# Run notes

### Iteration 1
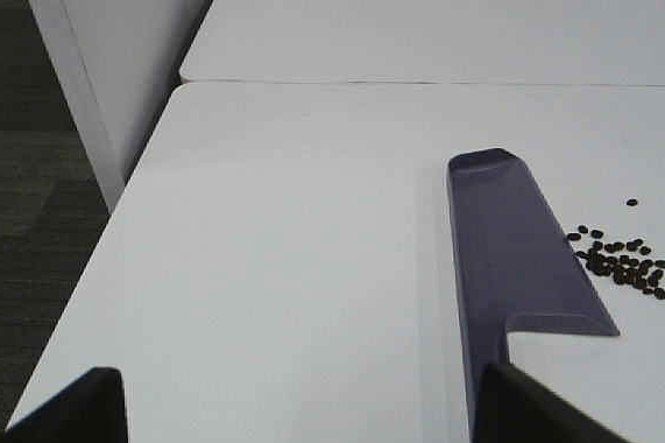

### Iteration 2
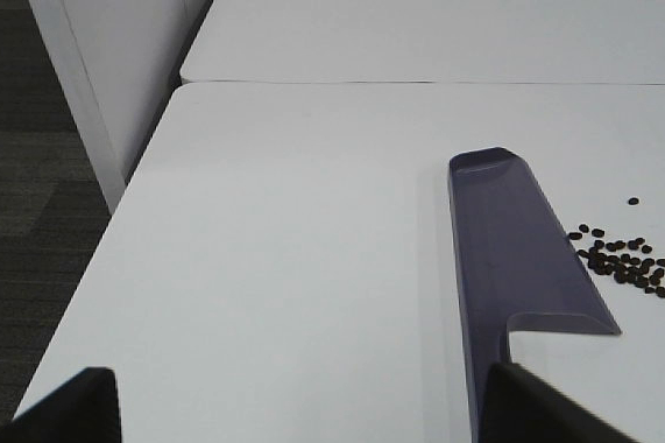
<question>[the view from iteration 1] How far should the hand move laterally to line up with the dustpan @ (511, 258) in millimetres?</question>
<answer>right by 183</answer>
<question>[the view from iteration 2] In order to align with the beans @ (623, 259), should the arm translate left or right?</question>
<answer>right</answer>
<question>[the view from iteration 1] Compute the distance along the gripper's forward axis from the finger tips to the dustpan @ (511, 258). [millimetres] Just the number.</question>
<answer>348</answer>
